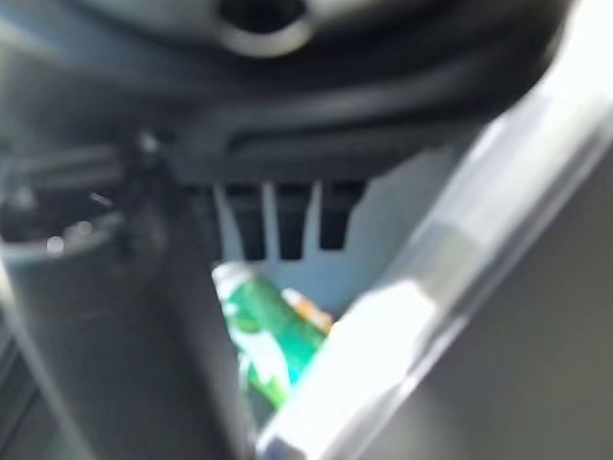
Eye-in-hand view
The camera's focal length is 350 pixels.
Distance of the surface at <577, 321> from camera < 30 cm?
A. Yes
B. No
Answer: A.
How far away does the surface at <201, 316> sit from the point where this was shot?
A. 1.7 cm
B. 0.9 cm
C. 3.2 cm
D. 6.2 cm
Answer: D.
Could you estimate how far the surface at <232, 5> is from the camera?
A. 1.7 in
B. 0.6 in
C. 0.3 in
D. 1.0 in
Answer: A.
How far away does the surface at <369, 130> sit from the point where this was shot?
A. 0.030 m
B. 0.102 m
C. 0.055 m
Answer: C.
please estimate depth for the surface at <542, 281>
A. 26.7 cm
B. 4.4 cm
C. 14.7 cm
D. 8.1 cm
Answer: C.
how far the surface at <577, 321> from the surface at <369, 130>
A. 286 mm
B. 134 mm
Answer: B.
